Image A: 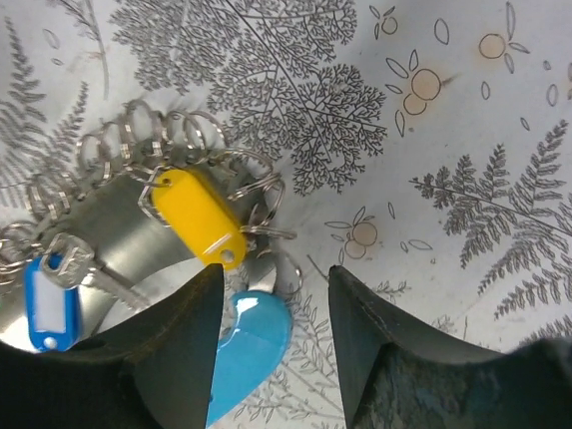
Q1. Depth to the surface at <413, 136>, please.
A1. 14.6 cm.

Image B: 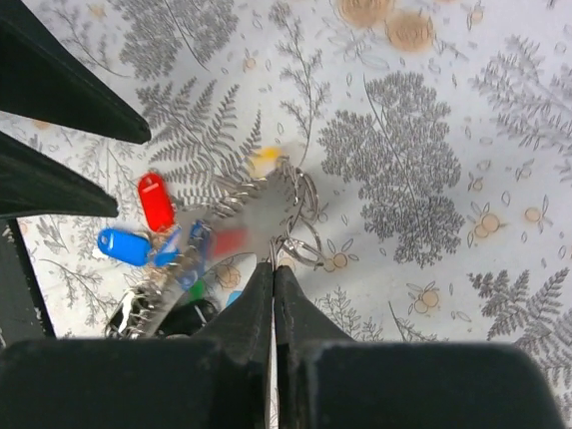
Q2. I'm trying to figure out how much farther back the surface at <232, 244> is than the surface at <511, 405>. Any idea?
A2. 23.3 cm.

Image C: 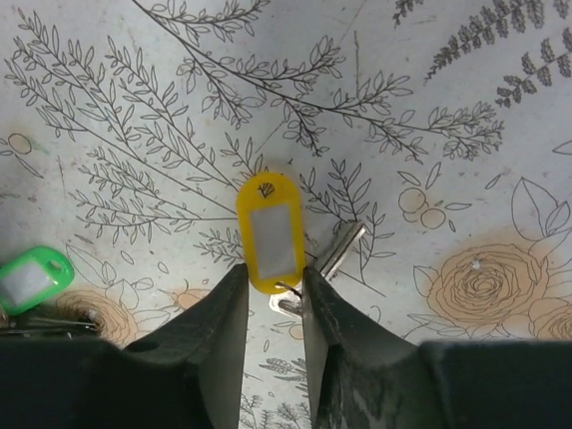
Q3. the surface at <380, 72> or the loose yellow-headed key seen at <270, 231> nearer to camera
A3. The surface at <380, 72>.

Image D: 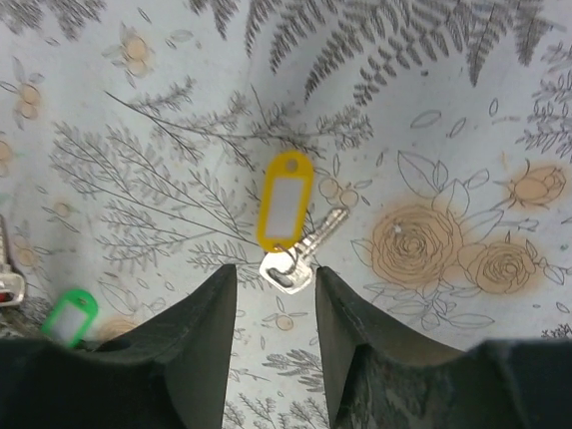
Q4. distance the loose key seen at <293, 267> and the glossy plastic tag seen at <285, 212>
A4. 2.9 cm.

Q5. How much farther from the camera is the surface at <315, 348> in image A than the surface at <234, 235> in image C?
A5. 2.5 cm.

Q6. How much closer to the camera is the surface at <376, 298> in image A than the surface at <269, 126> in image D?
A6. 6.5 cm.

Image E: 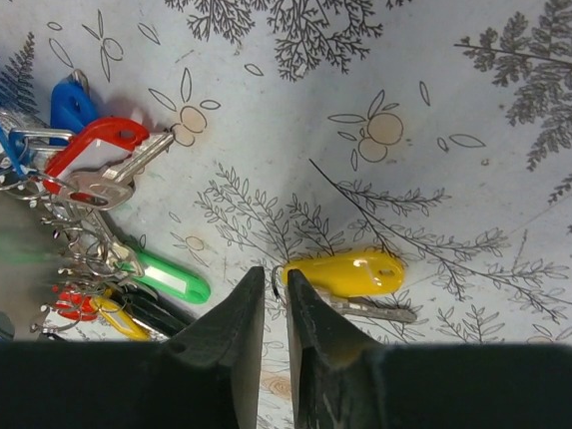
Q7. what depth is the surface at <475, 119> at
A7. 10.3 cm.

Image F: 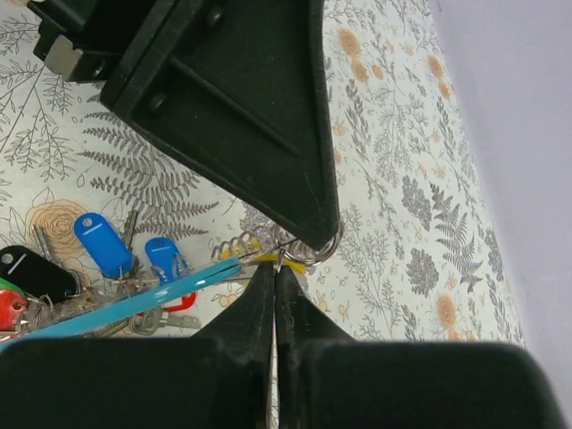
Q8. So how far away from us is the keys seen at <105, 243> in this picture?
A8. 25.4 cm.

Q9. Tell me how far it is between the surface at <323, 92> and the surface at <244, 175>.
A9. 3.6 cm.

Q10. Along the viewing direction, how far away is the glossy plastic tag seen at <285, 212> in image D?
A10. 18.5 cm.

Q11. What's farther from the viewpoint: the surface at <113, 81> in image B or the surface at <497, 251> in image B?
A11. The surface at <113, 81> in image B.

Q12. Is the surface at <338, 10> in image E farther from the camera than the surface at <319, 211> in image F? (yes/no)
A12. No.

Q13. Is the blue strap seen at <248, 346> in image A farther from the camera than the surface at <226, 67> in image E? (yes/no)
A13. Yes.

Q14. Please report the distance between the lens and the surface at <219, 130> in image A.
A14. 15.8 cm.

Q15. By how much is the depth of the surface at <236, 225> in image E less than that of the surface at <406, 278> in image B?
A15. 9.7 cm.

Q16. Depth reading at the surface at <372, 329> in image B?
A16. 24.9 cm.

